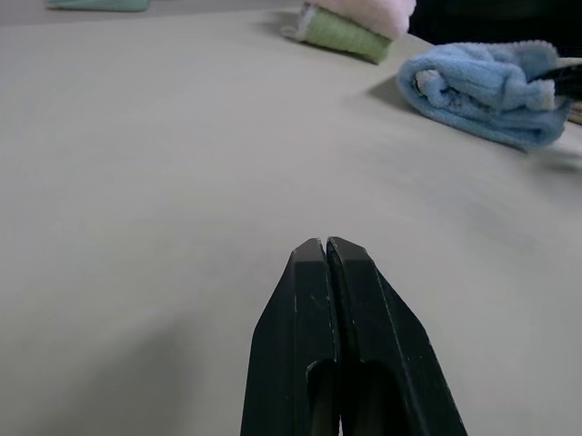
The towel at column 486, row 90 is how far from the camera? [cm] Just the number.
31.4

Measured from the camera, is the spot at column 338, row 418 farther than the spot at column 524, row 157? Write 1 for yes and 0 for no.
0

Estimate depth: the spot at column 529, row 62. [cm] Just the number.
32.9

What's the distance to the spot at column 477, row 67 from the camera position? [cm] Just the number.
31.6

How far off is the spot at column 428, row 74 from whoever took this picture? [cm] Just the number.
32.8

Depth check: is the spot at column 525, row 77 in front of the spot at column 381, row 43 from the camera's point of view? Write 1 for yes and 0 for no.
1

